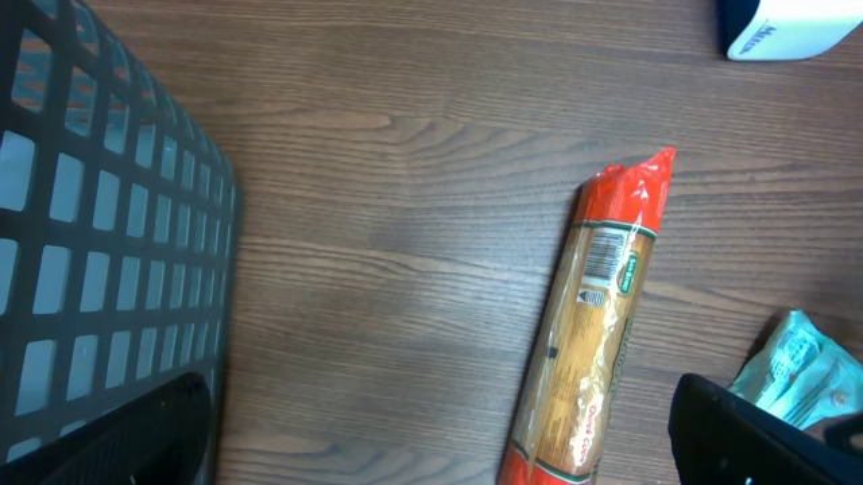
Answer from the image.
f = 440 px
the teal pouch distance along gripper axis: 7.1 in.
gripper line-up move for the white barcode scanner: Right by 10.9 in / up by 2.9 in.
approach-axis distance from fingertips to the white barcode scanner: 12.8 in.
